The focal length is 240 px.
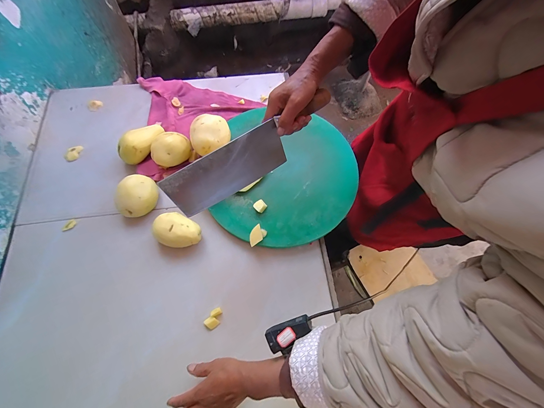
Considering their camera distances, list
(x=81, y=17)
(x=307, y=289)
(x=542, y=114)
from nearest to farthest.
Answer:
(x=542, y=114) < (x=307, y=289) < (x=81, y=17)

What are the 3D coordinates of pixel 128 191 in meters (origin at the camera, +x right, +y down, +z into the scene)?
(-0.337, -0.029, 0.569)

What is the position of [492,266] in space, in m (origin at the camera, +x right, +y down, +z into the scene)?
(0.170, 0.048, 0.186)

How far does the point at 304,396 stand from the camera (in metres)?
0.304

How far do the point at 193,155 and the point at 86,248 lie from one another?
13.45 inches

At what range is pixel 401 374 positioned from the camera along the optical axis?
225mm

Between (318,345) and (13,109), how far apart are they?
917mm

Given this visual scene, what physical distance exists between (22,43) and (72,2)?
37.7cm

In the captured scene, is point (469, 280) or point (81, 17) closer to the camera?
point (469, 280)

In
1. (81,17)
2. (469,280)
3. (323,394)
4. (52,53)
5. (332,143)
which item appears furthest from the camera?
(81,17)

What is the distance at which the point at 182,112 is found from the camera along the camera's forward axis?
0.739 meters

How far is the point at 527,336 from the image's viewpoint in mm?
150

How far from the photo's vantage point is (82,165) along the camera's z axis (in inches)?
26.64

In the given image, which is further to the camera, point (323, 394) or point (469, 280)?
point (323, 394)

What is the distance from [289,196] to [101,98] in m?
0.671

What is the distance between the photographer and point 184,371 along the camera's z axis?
496 millimetres

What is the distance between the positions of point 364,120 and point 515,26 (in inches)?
60.43

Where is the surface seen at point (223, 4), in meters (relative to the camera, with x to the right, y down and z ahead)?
(-0.283, -1.180, 1.430)

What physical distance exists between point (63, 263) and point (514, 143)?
0.786 meters

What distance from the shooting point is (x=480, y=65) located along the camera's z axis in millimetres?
176

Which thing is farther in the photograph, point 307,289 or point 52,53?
point 52,53

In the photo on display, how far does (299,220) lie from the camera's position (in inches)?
23.05

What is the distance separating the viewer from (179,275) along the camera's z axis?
0.563 meters
